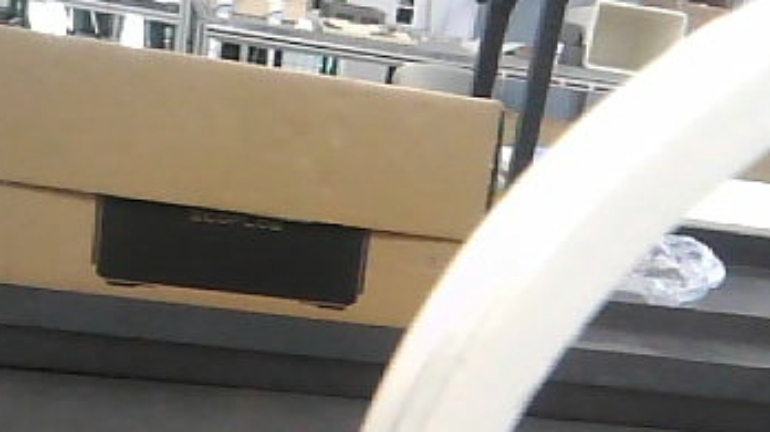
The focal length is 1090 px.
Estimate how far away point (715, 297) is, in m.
1.750
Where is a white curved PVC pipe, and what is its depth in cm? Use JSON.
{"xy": [744, 83], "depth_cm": 8.4}
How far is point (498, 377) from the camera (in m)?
0.086
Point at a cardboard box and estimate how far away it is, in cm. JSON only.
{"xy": [71, 116], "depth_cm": 90.3}
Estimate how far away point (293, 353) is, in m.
0.978
